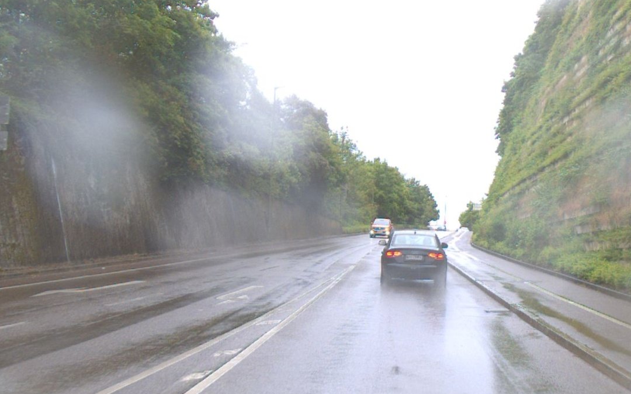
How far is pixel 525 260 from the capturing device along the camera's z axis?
35.5 m

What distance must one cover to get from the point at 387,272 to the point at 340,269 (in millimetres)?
6856

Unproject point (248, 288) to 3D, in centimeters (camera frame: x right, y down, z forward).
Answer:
(-155, 203, 2232)

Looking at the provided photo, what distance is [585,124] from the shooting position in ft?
120

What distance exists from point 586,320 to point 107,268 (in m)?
16.1

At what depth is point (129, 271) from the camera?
2664cm

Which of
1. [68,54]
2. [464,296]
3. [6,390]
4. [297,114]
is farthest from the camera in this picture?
[297,114]

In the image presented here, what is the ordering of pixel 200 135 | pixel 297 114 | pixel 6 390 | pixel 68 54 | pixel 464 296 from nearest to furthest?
1. pixel 6 390
2. pixel 464 296
3. pixel 68 54
4. pixel 200 135
5. pixel 297 114

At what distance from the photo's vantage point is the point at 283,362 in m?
10.9

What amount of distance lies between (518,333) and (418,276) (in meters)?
9.86

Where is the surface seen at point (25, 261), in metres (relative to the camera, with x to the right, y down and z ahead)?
(-7.05, 1.52, 23.98)

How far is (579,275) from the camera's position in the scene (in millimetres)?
26352

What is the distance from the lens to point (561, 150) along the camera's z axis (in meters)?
37.7

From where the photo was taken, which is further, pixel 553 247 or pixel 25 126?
pixel 553 247

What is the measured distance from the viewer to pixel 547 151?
1782 inches

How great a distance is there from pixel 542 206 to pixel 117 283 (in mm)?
21794

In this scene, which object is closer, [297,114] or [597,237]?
[597,237]

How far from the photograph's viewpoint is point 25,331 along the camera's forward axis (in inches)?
526

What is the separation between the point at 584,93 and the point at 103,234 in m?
20.2

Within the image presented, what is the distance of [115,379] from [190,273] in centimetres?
1701

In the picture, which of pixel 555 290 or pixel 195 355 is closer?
pixel 195 355

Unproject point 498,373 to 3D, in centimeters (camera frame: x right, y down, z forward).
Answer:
(196, 183, 1001)

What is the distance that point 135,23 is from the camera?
33075 millimetres
